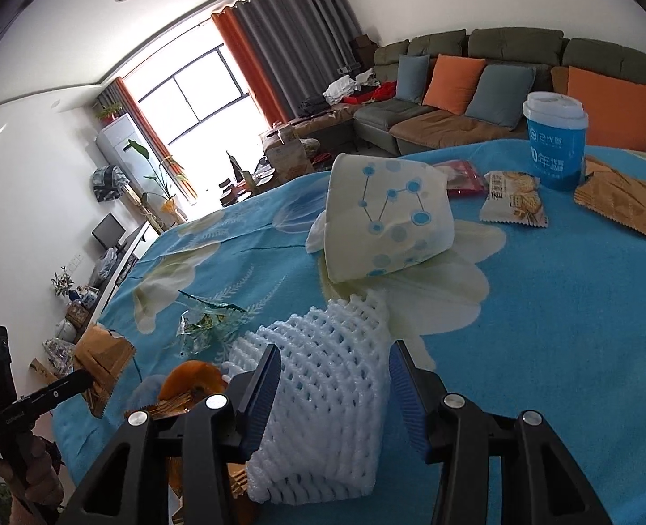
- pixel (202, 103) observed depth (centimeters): 301.3
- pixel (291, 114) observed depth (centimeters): 311.7
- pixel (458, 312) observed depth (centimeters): 13.0
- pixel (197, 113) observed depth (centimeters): 307.8
